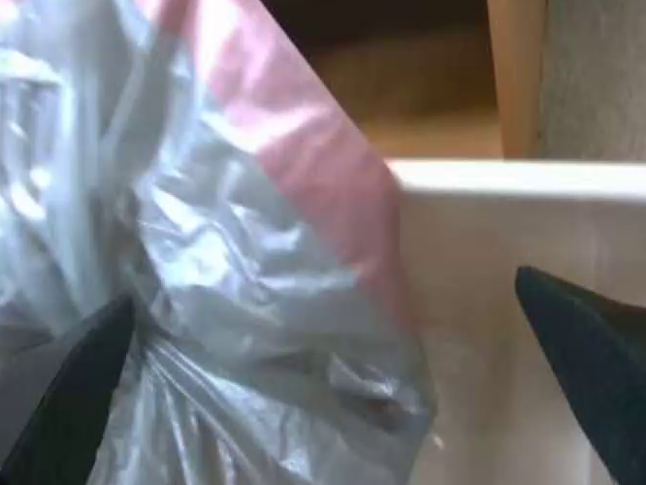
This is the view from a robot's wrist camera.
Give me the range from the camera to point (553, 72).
0.577 meters
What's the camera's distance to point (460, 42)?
0.557 meters
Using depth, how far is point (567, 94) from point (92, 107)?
0.553 meters
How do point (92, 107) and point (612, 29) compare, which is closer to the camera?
point (92, 107)
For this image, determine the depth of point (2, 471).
0.069 meters
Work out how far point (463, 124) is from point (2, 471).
0.489 meters
